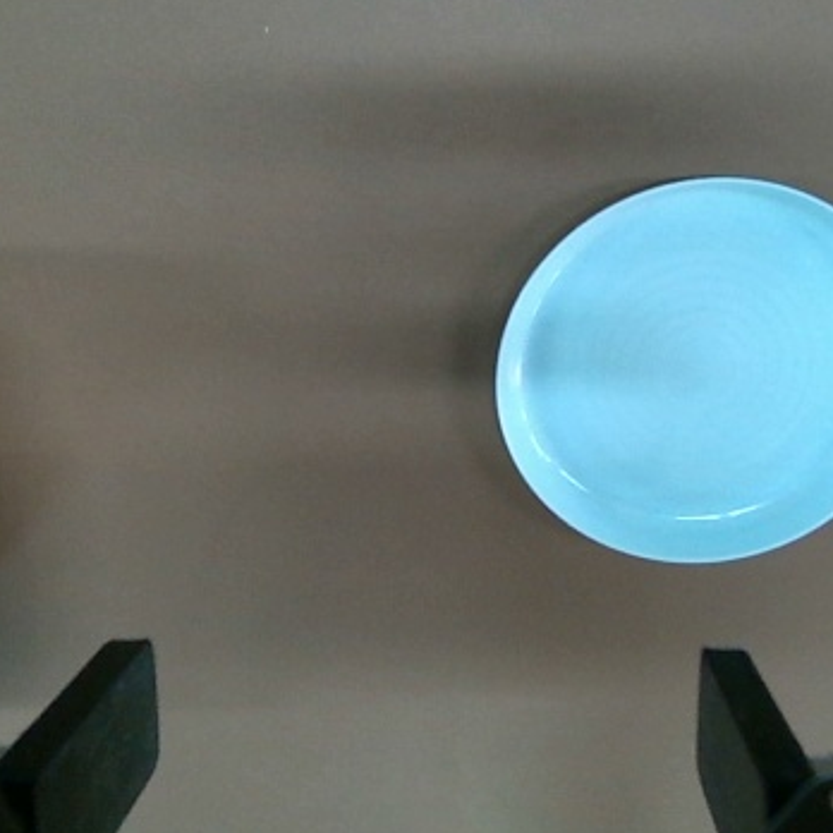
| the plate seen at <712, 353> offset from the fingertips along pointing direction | 0.253 meters |
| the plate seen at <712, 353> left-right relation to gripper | right |
